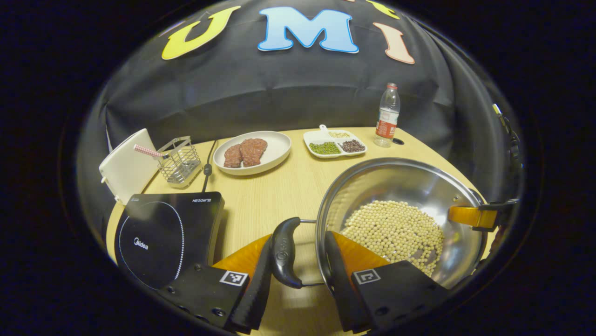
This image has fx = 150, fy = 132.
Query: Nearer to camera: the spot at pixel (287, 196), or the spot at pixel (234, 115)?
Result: the spot at pixel (287, 196)
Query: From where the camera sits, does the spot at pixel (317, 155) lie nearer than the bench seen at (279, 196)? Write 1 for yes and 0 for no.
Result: 0
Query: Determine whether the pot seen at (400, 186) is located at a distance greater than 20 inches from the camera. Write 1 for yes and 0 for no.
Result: 0
